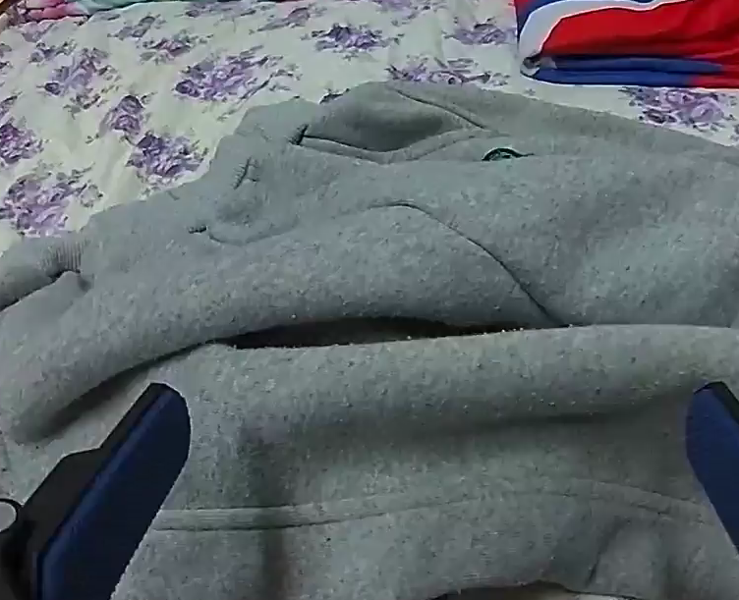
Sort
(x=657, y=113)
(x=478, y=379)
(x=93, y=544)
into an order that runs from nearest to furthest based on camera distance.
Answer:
1. (x=93, y=544)
2. (x=478, y=379)
3. (x=657, y=113)

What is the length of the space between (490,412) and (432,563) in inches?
1.66

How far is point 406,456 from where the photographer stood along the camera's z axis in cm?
14.9

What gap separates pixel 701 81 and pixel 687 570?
327 millimetres

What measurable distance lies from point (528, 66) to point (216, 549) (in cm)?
34.4

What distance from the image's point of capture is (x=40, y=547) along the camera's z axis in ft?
0.23

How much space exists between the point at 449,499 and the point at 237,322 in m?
0.07

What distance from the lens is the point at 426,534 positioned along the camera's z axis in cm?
14.5

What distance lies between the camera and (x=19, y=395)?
0.16 metres

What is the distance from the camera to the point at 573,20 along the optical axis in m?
0.36

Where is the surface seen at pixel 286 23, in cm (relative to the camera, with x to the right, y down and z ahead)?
(-6.8, -21.1, 43.1)

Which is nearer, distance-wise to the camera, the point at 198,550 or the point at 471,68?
the point at 198,550

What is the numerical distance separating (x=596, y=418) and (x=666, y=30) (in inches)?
12.62

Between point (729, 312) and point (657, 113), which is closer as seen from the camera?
point (729, 312)

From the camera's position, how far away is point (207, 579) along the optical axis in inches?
5.54

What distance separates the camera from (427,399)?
14.1cm

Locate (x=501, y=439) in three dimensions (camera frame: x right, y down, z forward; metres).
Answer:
(0.033, 0.036, 0.148)

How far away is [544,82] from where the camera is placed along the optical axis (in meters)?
0.36

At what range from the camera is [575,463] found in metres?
0.15

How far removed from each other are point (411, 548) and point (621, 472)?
5.9 cm

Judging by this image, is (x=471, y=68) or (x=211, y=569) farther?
(x=471, y=68)

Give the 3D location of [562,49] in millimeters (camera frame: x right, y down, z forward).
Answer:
(124, -161, 354)

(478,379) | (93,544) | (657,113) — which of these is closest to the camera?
(93,544)
